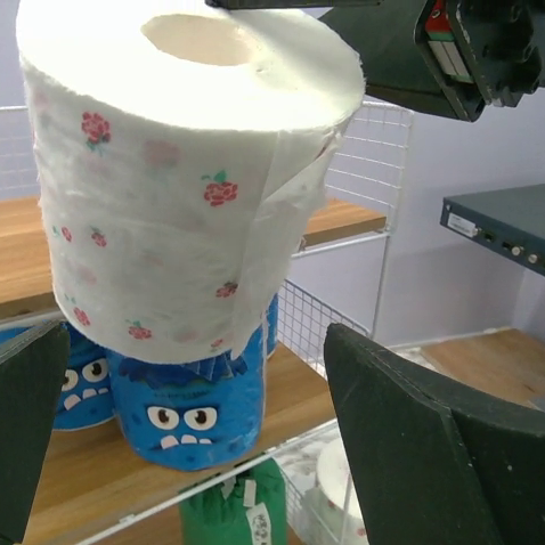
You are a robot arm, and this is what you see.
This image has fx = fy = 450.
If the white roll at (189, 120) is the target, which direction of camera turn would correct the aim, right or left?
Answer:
Left
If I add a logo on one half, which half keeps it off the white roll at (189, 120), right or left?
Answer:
Right
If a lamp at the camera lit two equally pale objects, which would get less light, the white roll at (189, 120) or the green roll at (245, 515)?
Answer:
The green roll
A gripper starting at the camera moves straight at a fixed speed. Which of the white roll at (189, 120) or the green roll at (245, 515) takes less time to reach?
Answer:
The white roll
